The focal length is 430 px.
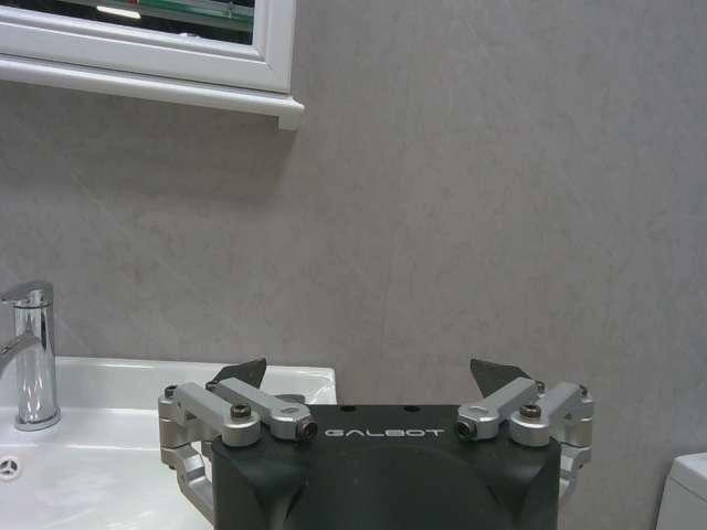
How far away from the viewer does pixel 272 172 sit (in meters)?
0.63

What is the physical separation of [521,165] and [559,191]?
8.4 centimetres

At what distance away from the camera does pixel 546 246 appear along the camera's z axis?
72.6 cm

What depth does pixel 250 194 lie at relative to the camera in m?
0.63

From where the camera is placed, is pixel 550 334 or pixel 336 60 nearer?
pixel 336 60

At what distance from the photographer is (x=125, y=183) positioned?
60.1 cm

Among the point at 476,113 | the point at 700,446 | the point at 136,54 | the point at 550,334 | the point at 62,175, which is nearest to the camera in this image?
the point at 136,54

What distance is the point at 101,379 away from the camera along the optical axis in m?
0.61

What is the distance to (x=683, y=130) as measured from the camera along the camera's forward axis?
0.73 meters

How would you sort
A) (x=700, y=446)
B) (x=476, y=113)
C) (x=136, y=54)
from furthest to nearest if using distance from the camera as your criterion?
(x=700, y=446) → (x=476, y=113) → (x=136, y=54)

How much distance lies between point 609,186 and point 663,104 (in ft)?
0.54

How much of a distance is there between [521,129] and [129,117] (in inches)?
23.40

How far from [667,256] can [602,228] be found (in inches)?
5.86

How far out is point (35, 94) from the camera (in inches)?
22.26

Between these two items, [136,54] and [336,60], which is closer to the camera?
[136,54]

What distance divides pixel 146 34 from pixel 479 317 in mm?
626

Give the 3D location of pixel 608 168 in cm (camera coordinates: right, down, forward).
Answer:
(44.3, -17.1, 72.2)

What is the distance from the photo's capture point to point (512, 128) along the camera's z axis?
2.245 ft

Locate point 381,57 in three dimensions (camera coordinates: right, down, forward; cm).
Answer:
(4.9, -31.5, 63.4)

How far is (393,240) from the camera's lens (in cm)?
68.2

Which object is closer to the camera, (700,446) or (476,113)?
(476,113)

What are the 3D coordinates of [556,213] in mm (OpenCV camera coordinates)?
(351, -93, 719)
